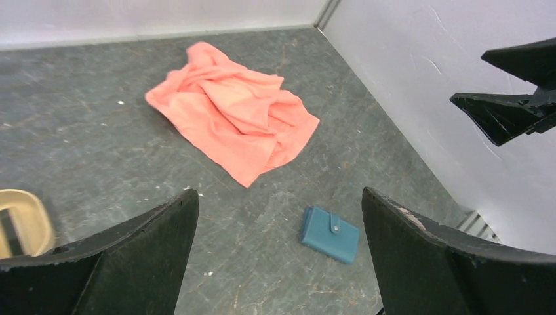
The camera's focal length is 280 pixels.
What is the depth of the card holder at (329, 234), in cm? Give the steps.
Real size: about 11.2 cm
Opposite edges: (303, 222), (357, 246)
Size in pixels = sqrt((357 - 303)^2 + (246 - 222)^2) = 59 px
Depth = focal length * real size / size in pixels = 280 * 11.2 / 59 = 53.2 cm
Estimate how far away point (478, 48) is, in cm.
63.0
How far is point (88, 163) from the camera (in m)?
0.44
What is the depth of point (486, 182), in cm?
70.9
